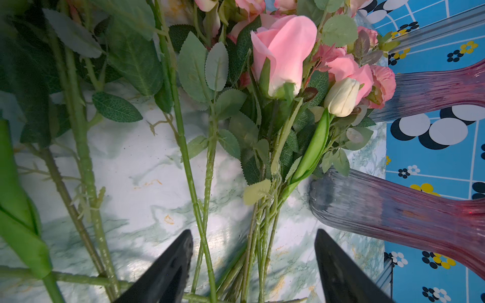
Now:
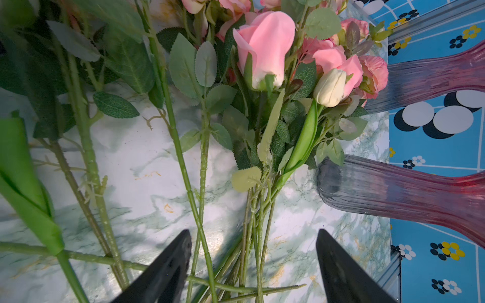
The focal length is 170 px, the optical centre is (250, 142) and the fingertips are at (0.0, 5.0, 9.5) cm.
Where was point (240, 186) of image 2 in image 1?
[250, 199]
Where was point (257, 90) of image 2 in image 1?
[272, 97]
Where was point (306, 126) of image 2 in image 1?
[317, 135]
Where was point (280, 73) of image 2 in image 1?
[298, 81]
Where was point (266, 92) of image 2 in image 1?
[283, 100]
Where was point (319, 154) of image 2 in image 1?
[325, 164]
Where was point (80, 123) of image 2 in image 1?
[76, 126]
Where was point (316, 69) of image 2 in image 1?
[329, 77]
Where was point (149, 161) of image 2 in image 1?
[150, 169]
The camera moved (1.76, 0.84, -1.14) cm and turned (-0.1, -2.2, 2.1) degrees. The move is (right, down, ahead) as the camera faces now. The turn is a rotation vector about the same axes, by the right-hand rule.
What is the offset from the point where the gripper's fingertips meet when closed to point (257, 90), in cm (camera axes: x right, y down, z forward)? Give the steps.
Match in image 1: (272, 97)
Lens distortion: small
Without the rotation = (272, 97) rotated by (0.1, 2.2, -2.1) degrees = (277, 96)
Disparity in x = 277 - 257 = 20 px
Pixels from centre = 277 - 250 = 27 px
Depth = (focal length × move right - pixels from centre × move ahead) / disparity = (170 × 1.76 - 27 × (-1.14)) / 20 = (299.2 - (-30.78)) / 20 = 329.98 / 20 = 16.5 cm
Right of the camera ≈ 0.6 cm
Down from the camera ≈ -4.8 cm
Offset = (right, down, depth) - fingertips = (0.6, -4.8, 16.5) - (0.0, 5.0, 9.5) = (0.6, -9.8, 7.0) cm
Between the fingers? no
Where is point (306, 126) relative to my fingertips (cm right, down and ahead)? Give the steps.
Match in image 1: (317, 135)
Lens distortion: small
Without the rotation = (317, 135) rotated by (0.1, 2.2, -2.1) degrees = (324, 132)
Disparity in x = 324 - 306 = 18 px
Pixels from centre = 324 - 250 = 74 px
Depth = (focal length × move right - pixels from centre × move ahead) / disparity = (170 × 1.76 - 74 × (-1.14)) / 18 = (299.2 - (-84.36)) / 18 = 383.56 / 18 = 21.3 cm
Right of the camera = (x - centre x) × depth / focal length = (306 - 250) × 21.3 / 170 = 7.0 cm
Down from the camera = (y - centre y) × depth / focal length = (126 - 142) × 21.3 / 170 = -2.0 cm
Offset = (right, down, depth) - fingertips = (7.0, -2.0, 21.3) - (0.0, 5.0, 9.5) = (7.0, -7.0, 11.8) cm
Between the fingers? no
